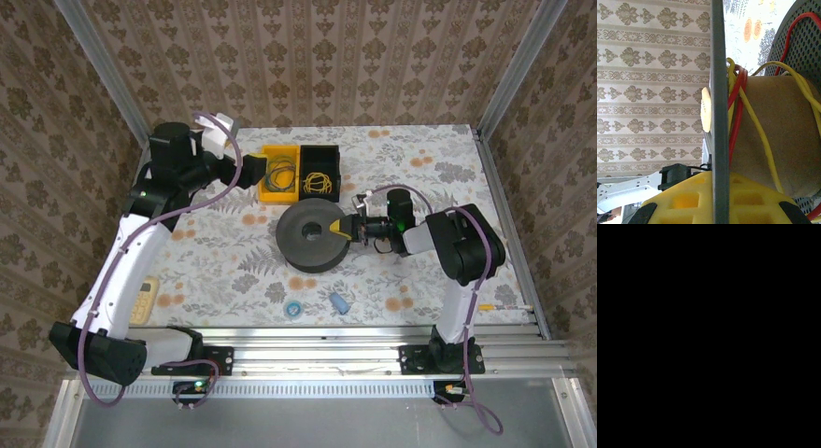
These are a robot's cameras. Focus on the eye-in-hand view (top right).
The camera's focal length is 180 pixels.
From this vantage point, how far off is the brown core at pixel (784,140)? Give it in inches. Answer in JSON.
Answer: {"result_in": 4.7}
Judging from the image, how far is the brown core at pixel (784,140) from the surface at (697,157)? Give it in inches. Answer in JSON.
Answer: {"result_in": 31.4}
Is the surface at (607,85) in excess of 19 in from the lens? Answer in JSON.
Answer: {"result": true}
is the camera less than 15 in away from the surface at (640,33)
Answer in JSON.
Answer: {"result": false}
By what amount is the surface at (597,105) deeper than the surface at (611,9)? Give it in inches. Answer in JSON.
Answer: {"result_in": 4.4}
From this vantage point, how far off is the surface at (697,157)? Give it in inches. Answer in JSON.
Answer: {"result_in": 34.8}
Between the surface at (677,134) and the surface at (615,63), which is nearer the lens? Answer in JSON.
Answer: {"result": "surface at (615,63)"}
